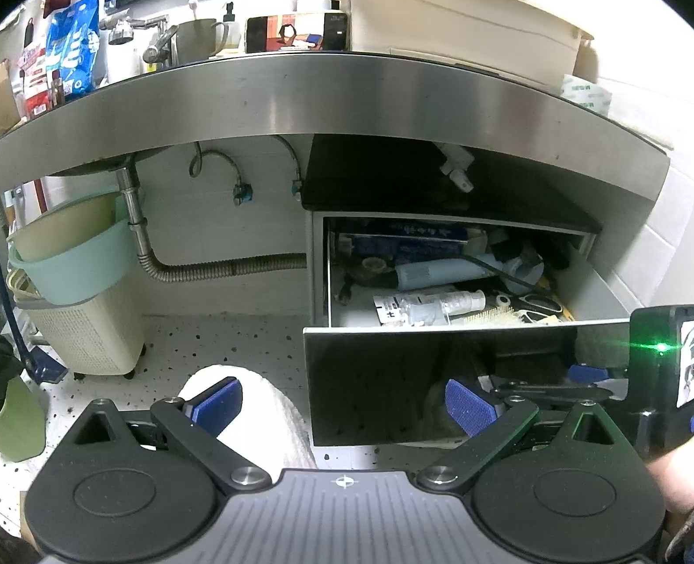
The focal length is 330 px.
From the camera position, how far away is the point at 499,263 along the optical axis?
1.561 feet

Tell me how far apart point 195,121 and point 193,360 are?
84.9 centimetres

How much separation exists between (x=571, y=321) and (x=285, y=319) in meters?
0.853

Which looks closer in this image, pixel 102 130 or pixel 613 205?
pixel 102 130

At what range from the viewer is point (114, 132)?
0.748ft

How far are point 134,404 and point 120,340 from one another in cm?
20.1

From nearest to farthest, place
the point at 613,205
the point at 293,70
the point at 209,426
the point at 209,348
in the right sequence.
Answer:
the point at 209,426 → the point at 293,70 → the point at 613,205 → the point at 209,348

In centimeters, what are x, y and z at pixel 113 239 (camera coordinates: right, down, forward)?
(-49.0, -9.8, 54.7)

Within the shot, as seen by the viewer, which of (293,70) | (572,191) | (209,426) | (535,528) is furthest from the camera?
(572,191)

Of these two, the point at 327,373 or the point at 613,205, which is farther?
the point at 613,205

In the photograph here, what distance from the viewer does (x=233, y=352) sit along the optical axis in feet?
3.118

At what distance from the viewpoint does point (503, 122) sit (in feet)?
0.829

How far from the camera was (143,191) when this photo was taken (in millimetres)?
773

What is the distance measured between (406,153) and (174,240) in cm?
71.8

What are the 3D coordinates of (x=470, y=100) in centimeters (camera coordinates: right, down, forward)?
(10.8, -16.3, 24.1)

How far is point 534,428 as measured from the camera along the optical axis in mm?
77

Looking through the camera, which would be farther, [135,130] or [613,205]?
[613,205]

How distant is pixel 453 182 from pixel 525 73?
0.819 ft

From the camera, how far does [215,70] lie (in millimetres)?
213

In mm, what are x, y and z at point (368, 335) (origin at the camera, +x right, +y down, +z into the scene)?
(15, 37, 225)

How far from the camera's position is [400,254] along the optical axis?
20.34 inches

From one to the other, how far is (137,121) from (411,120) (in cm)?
25.0

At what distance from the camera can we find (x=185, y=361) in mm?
905
